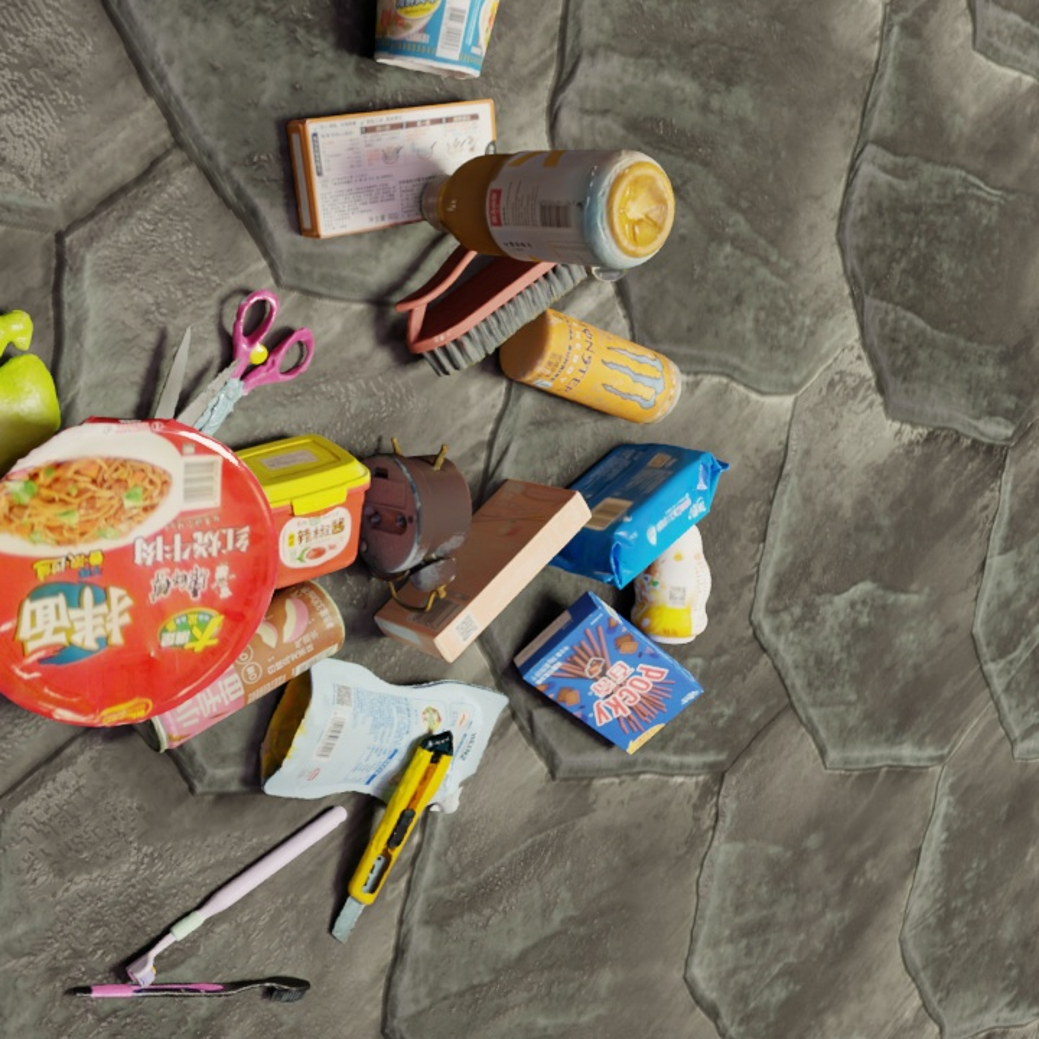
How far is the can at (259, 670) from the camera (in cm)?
87.7
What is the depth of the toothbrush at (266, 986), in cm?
93.9
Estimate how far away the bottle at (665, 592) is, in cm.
109.8
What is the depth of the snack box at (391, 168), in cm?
89.4
